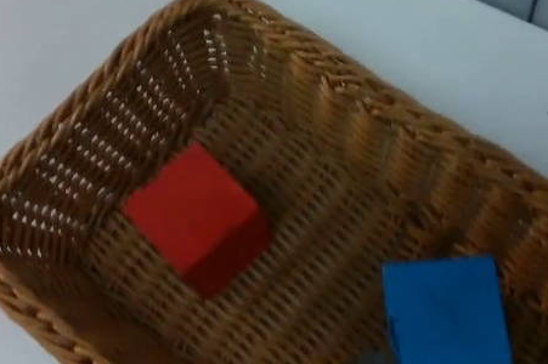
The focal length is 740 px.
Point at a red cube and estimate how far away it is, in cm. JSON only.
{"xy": [208, 227], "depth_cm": 34.4}
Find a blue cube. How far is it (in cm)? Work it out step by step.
Location: (447, 336)
Edge pixels: (387, 329), (505, 316)
Apparent span = sqrt((505 - 387)^2 + (329 - 316)^2) = 119 px
Physical span: about 4.9 cm
Distance = focal length * physical span / apparent span = 740 * 4.9 / 119 = 30.5 cm
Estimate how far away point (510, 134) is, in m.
0.411
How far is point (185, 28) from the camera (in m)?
0.393
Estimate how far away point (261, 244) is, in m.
0.381
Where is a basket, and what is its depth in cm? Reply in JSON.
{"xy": [365, 178], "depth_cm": 39.7}
